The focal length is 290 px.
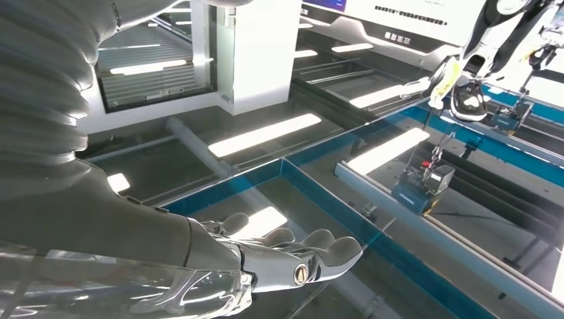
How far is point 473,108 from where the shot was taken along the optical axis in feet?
5.591
